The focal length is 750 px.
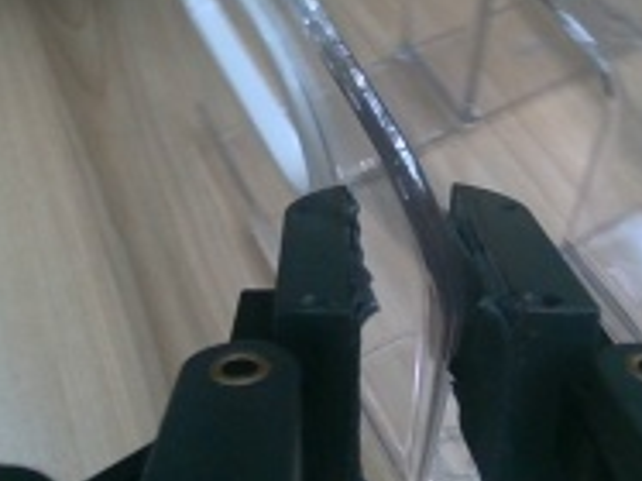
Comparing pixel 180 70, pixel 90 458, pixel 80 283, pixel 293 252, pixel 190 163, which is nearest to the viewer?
pixel 293 252

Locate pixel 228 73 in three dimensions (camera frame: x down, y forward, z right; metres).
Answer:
(-0.062, 0.276, -0.034)

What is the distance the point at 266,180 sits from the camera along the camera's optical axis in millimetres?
252

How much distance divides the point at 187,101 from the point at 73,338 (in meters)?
0.095

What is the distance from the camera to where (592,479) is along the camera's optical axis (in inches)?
2.90

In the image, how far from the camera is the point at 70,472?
20.8 cm

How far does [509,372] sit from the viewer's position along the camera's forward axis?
0.257 feet

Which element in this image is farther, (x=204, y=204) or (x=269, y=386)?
(x=204, y=204)

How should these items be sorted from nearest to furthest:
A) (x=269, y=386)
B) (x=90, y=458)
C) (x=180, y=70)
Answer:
(x=269, y=386) < (x=90, y=458) < (x=180, y=70)

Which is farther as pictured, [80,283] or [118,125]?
[118,125]

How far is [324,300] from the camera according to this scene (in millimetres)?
80

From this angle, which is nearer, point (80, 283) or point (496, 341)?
point (496, 341)

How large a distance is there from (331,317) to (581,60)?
0.736 ft

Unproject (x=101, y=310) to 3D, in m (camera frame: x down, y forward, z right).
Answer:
(0.021, 0.233, -0.068)

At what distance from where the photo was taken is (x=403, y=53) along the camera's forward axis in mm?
276

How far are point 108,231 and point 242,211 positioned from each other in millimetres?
44

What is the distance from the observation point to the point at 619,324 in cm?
21.7

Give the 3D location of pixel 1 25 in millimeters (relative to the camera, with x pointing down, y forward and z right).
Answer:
(-87, 299, -129)

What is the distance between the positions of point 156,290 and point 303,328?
6.44 inches

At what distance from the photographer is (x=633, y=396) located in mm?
68

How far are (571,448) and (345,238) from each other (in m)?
0.036

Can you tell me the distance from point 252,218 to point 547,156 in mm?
101

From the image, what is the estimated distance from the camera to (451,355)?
9.4cm
